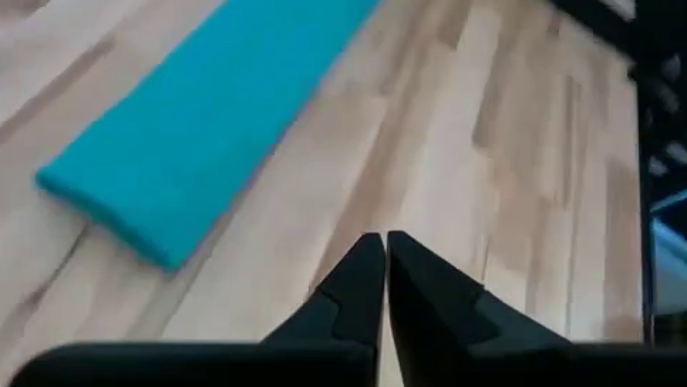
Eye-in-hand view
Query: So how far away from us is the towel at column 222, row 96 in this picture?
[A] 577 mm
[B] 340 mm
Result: [B]
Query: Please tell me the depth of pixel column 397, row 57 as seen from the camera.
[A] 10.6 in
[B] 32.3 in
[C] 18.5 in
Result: [C]
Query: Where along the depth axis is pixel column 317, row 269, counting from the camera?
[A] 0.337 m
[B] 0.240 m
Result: [A]
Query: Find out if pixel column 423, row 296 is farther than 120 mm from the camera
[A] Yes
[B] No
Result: [B]
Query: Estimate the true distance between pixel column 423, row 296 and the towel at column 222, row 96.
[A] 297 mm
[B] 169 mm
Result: [A]
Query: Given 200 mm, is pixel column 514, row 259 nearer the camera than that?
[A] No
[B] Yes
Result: [A]
